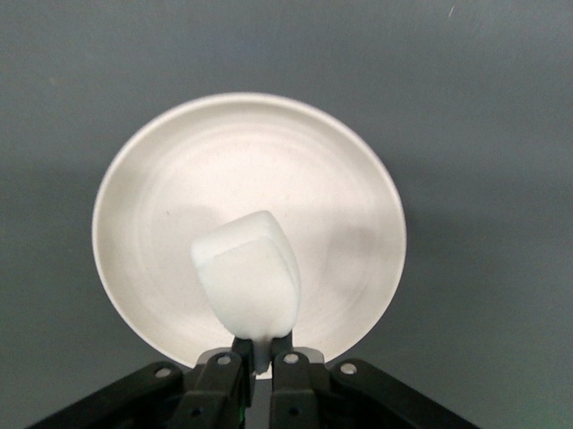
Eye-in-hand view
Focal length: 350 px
The camera's distance to the plate at (161, 178) comes out to 0.22m.
Measured from the camera, the surface at (524, 263) is 0.26m away.
Measured from the camera, the surface at (166, 116) is 0.20m away.
Along the camera's viewing axis, the bun at (247, 277) is 0.14m out.
